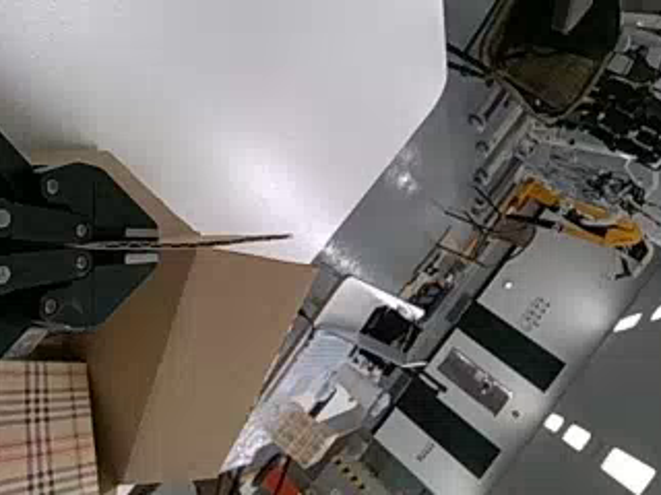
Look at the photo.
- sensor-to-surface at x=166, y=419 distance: 9.9 inches
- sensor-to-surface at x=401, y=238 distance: 143.8 inches
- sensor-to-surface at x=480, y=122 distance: 123.8 inches
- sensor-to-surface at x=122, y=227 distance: 6.9 inches
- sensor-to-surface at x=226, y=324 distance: 9.1 inches
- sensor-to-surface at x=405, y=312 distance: 64.2 inches
